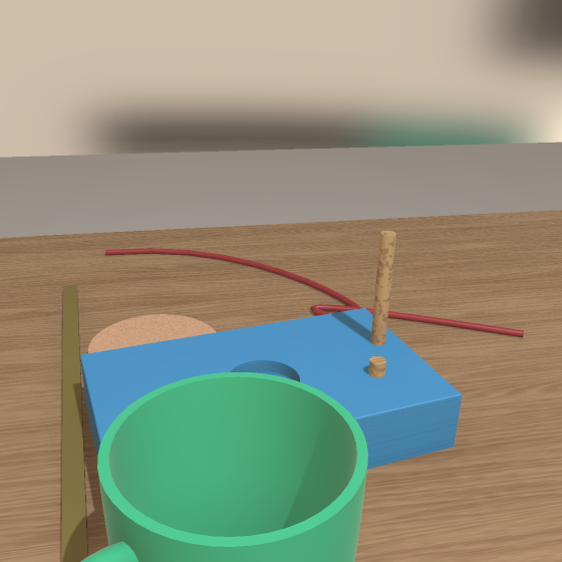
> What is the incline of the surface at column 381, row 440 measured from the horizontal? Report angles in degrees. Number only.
90
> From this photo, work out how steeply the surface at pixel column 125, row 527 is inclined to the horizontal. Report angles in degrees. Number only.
89
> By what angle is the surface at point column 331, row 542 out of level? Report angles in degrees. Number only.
89
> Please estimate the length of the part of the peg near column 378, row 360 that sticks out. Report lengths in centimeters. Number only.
0.8
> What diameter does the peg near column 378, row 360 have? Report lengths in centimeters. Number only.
0.9
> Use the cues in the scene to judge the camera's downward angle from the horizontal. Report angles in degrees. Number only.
24
